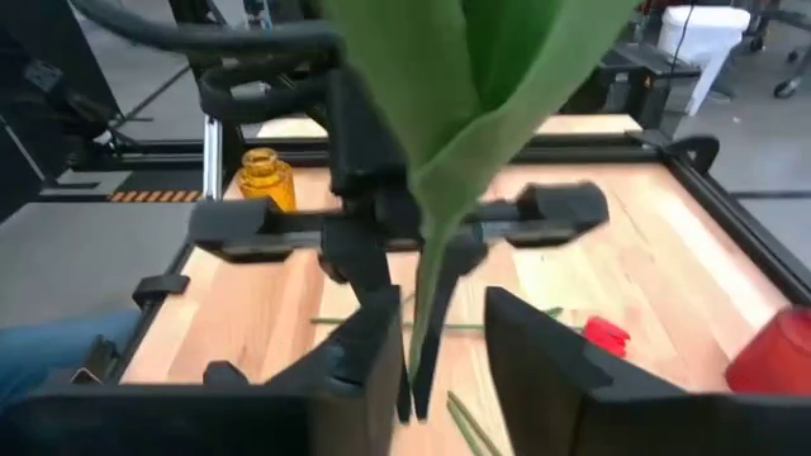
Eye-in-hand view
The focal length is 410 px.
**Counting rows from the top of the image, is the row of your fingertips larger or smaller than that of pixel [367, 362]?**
Smaller

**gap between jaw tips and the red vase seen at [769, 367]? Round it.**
Approx. 16 inches

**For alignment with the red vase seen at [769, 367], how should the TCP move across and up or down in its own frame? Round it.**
Right: 12 inches, then down: 7 inches

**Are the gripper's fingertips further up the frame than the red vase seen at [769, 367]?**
Yes

